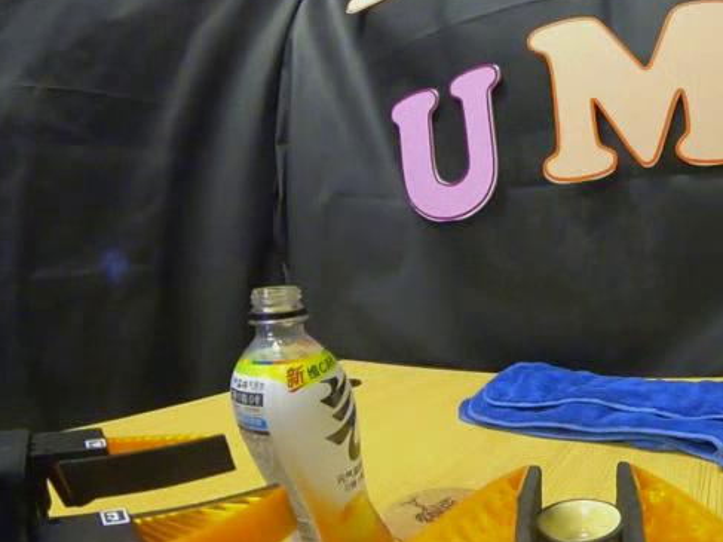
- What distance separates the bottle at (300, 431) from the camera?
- ~8.1 inches
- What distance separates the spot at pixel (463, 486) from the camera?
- ~14.7 inches
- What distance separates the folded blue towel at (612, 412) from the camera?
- ~16.2 inches
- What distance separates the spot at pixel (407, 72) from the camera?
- ~38.9 inches
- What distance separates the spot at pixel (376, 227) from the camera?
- ~38.9 inches
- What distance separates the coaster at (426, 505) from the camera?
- ~12.8 inches
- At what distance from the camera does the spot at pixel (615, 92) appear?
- ~25.3 inches
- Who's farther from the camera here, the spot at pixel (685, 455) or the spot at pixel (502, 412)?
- the spot at pixel (502, 412)
